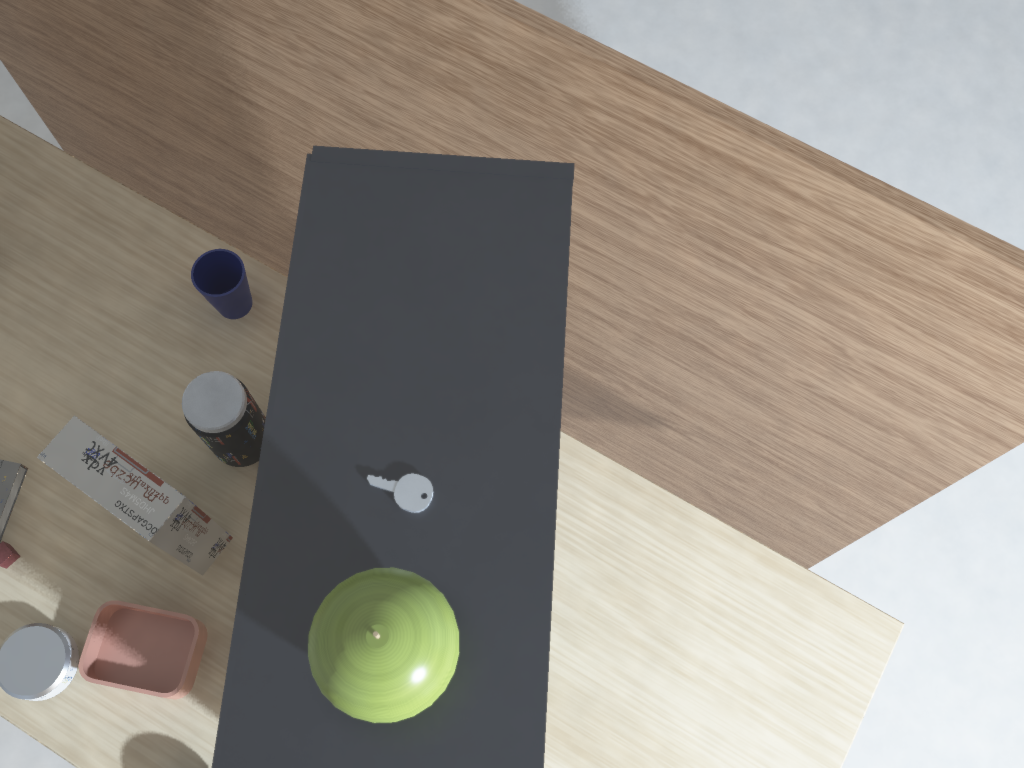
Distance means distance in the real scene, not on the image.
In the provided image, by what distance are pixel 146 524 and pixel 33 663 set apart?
271 millimetres

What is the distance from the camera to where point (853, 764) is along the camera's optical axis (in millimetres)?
1978

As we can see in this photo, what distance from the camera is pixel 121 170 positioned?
7.209ft

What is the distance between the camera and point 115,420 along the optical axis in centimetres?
129.7

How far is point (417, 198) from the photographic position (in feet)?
2.268

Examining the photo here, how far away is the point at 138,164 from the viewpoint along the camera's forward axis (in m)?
2.100

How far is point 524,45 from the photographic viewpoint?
3.507 ft

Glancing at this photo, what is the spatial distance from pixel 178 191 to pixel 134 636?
1172 mm

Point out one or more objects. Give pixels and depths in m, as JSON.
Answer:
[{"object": "cup", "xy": [221, 279], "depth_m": 1.334}, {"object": "key", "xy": [407, 491], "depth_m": 0.617}]

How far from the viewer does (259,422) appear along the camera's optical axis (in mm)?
1215

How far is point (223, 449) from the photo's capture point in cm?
120.0

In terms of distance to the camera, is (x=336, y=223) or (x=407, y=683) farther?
(x=336, y=223)

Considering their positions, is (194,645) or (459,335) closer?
(459,335)

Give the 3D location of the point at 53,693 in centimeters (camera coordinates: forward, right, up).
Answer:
(116.4, -52.5, -35.5)

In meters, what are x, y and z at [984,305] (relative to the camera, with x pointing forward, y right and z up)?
(1.029, 0.478, 0.079)

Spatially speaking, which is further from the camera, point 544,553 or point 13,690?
point 13,690

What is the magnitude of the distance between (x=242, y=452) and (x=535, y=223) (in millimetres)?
664

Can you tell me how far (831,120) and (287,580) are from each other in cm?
223.4
